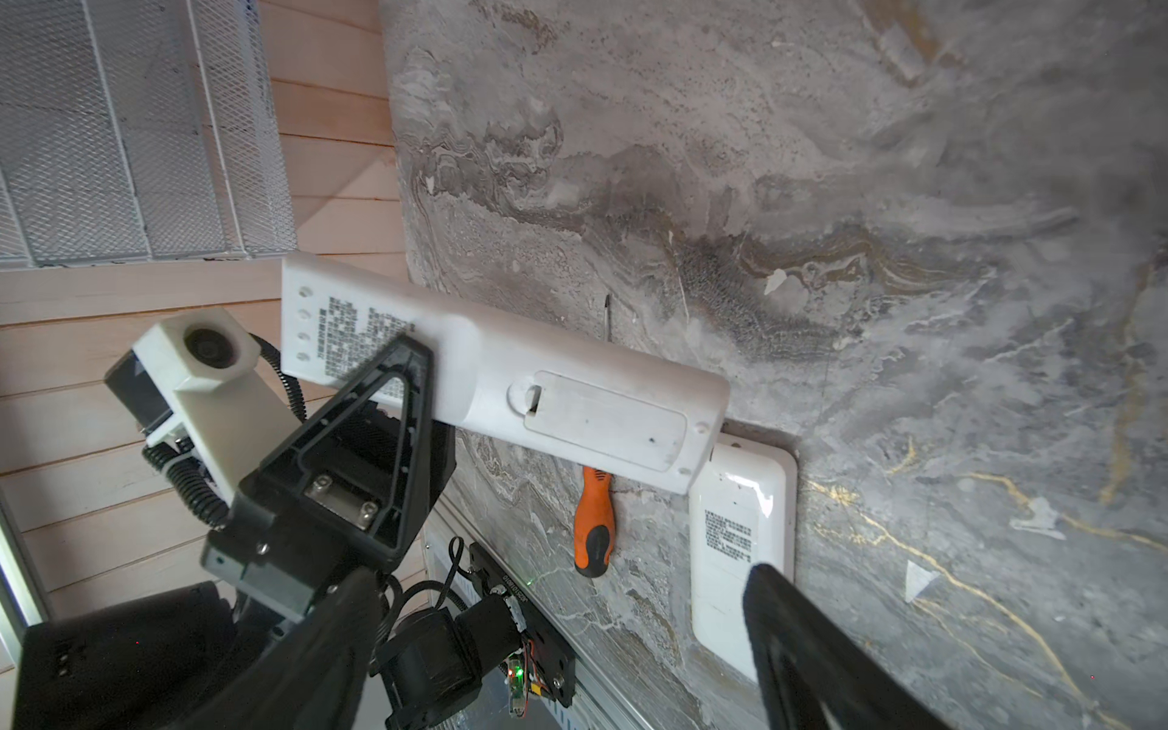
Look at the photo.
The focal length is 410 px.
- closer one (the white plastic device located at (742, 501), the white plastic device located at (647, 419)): The white plastic device located at (647, 419).
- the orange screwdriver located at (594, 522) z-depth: 297 millimeters.
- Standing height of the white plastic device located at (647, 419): 181 millimeters.
